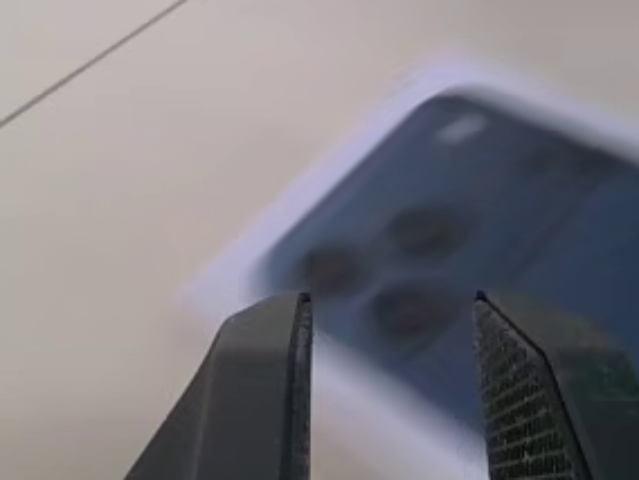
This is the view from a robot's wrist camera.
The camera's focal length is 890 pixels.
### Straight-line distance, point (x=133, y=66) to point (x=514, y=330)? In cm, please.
About 23.2 cm, straight-line.

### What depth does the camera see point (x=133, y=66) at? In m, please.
0.291 m or so.

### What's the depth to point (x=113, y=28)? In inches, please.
Its depth is about 12.3 in.

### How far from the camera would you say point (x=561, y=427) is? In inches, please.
Depth: 2.7 in.

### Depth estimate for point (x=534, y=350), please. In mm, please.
Its depth is about 78 mm.

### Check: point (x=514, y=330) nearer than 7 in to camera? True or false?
true

